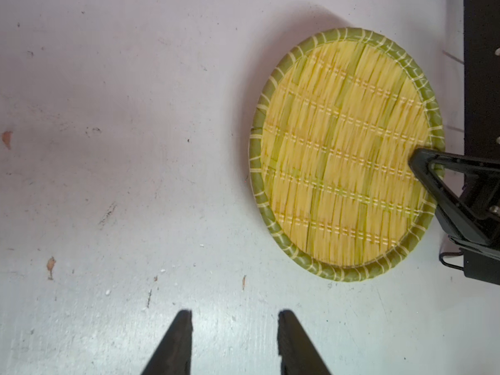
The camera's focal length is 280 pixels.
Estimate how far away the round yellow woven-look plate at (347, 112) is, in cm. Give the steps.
Physical size ≈ 18.1 cm
Edges: (326, 277), (364, 30)
Size in the image = √((364 − 326)² + (277 − 30)²) = 250 px
Depth = focal length × physical size / size in the image = 280 × 18.1 / 250 = 20.3 cm
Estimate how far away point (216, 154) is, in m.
0.194
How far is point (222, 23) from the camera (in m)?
0.197
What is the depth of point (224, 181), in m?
0.196
